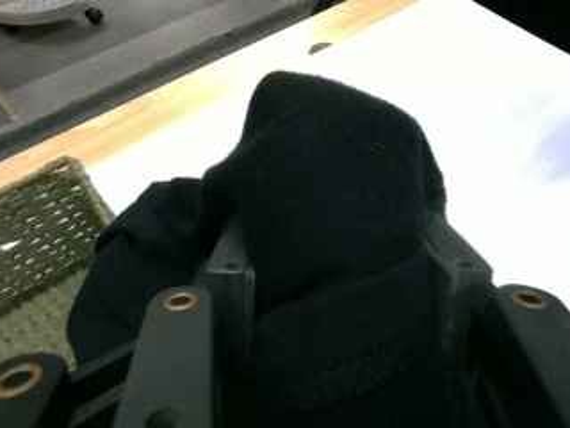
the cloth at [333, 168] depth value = 0.088 m.
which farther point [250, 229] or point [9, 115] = Point [9, 115].
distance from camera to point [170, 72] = 1.518 m.
